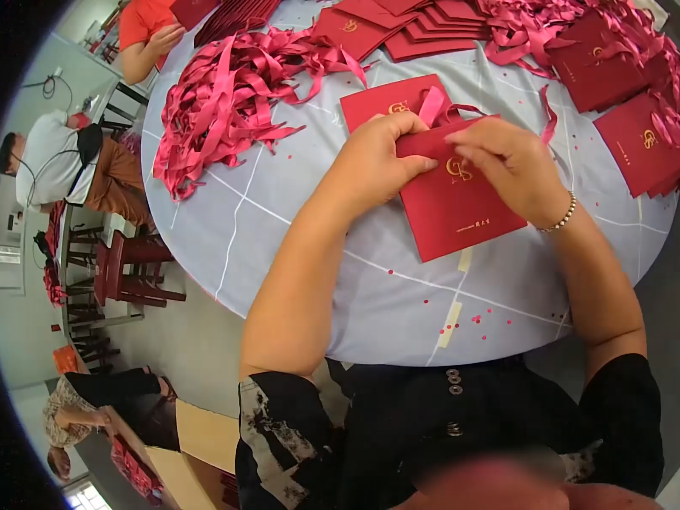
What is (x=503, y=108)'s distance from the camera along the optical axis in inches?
9.94

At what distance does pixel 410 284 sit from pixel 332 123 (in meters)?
0.232

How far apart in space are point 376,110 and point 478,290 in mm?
259

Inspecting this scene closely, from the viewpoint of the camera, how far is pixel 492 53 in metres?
0.258

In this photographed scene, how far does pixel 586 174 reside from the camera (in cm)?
22.8

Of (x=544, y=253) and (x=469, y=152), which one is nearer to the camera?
(x=469, y=152)

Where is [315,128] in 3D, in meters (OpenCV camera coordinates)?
(-0.039, -0.170, 0.327)

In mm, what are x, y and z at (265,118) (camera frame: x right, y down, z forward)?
(-120, -202, 344)

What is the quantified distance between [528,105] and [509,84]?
0.044 meters

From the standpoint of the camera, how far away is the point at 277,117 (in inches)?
13.63

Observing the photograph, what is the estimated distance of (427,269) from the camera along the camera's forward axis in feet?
0.934

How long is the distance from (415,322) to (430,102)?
10.19 inches

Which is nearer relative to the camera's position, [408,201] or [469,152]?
[469,152]

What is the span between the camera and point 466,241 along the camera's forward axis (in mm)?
271

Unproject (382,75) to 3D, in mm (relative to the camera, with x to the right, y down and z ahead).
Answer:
(49, -259, 309)

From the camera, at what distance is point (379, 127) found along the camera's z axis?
203 millimetres

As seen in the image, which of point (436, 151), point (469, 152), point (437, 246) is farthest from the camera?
point (437, 246)

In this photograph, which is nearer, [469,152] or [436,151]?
[469,152]

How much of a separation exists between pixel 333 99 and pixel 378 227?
198mm

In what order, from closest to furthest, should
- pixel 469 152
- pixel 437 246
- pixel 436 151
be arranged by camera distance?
pixel 469 152
pixel 436 151
pixel 437 246

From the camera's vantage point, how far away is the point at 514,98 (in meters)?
0.262

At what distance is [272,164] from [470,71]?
1.019ft

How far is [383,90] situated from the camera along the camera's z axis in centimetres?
29.8
